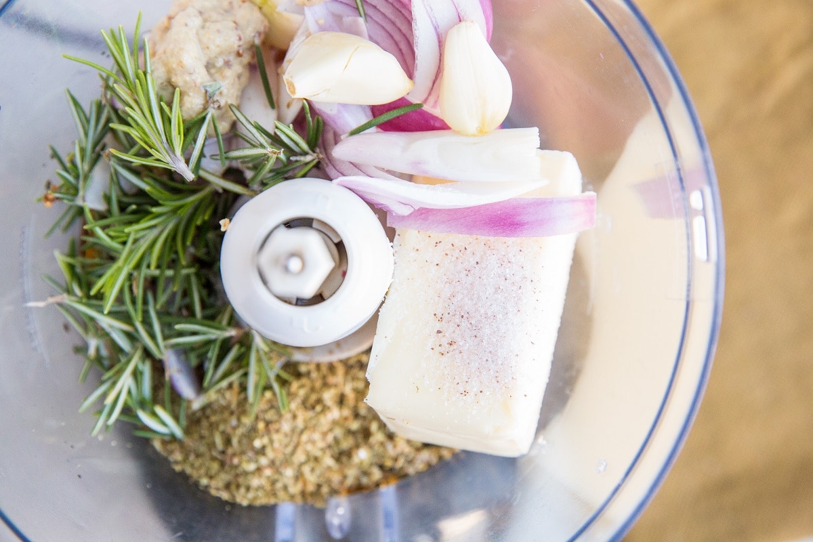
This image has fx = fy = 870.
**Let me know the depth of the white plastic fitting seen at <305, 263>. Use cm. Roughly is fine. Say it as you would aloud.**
Twenty centimetres.

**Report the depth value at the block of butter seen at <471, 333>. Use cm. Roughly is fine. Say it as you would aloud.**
Twenty-three centimetres.

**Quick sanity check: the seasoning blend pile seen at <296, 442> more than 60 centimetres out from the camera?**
No.

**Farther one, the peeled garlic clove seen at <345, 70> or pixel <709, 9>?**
Pixel <709, 9>.

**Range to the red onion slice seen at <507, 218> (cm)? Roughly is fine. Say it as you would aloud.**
Twenty-two centimetres.

